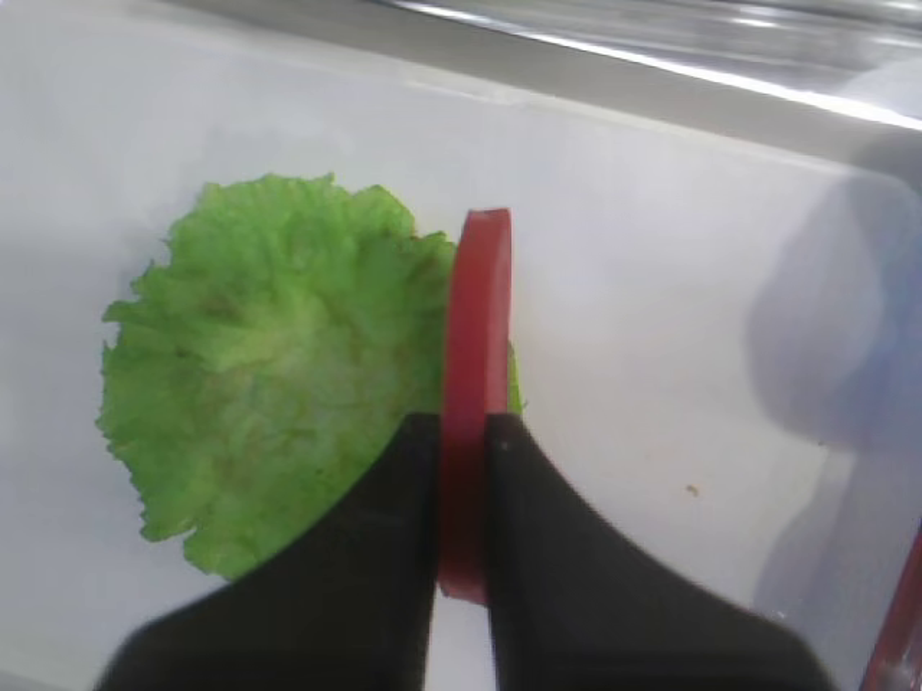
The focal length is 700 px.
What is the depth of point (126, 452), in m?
0.230
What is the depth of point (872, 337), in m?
0.208
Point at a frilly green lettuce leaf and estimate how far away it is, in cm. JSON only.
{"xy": [275, 418], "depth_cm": 22.9}
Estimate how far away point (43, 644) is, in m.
0.249
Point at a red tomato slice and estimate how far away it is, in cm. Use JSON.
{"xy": [479, 303], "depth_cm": 11.5}
